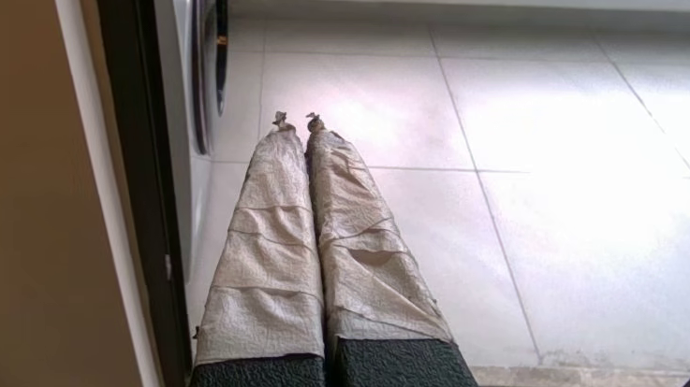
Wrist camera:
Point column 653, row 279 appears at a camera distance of 1.55 metres.
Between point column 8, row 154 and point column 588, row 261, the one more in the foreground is point column 8, row 154.
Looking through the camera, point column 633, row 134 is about 1.93 metres away.
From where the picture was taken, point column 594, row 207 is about 1.69 metres away.
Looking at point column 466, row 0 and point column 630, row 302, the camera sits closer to point column 630, row 302.
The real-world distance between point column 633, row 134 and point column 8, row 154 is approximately 1.80 metres.
